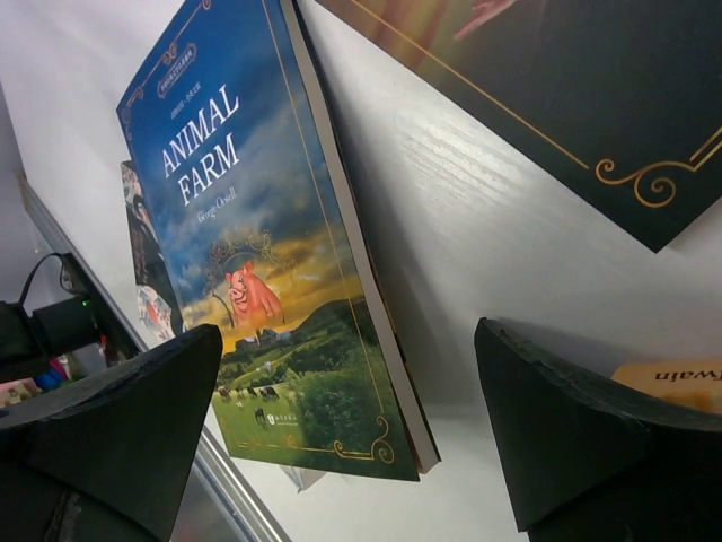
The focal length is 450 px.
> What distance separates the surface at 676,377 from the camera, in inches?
Approx. 4.2 in
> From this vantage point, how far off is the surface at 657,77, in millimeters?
Approx. 89 mm
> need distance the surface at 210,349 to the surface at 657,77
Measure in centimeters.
Approx. 13.4 cm
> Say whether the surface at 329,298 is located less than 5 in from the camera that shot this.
No
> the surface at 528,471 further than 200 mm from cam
No
